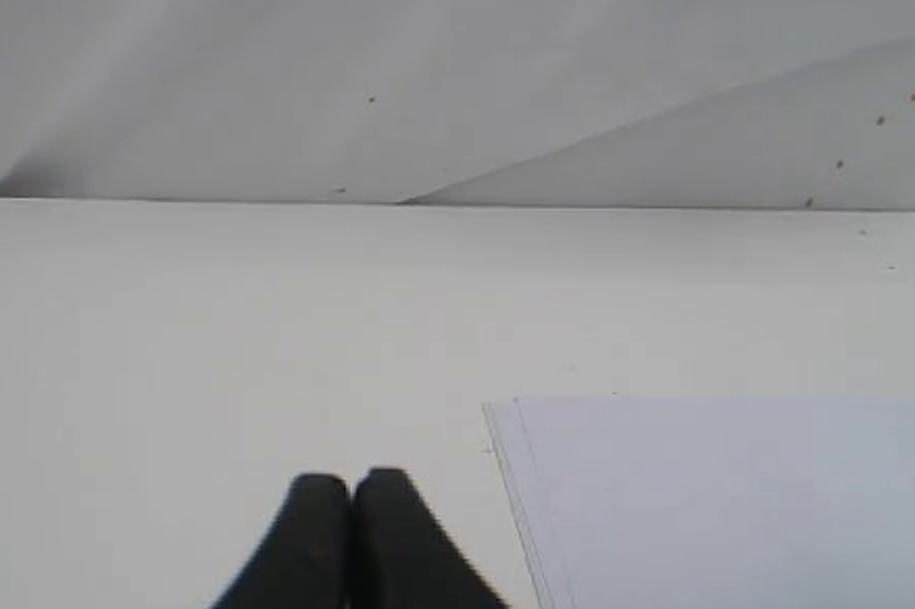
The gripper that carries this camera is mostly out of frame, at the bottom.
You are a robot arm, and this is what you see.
Input: After going 110 millimeters forward, am I still short of the paper @ (778, 568)? True or false?
Output: True.
Input: lateral delta fingertips to the paper @ (778, 568)
Give it in mm. A rough figure will do.
Output: Right by 171 millimeters.
